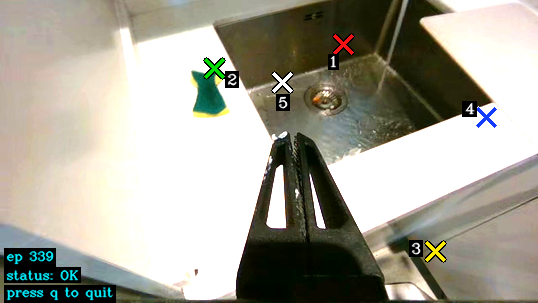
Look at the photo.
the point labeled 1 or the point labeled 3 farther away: The point labeled 3
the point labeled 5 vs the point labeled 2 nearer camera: The point labeled 2
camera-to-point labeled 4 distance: 45.1 cm
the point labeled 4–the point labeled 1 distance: 44.0 cm
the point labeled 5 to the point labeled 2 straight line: 32.5 cm
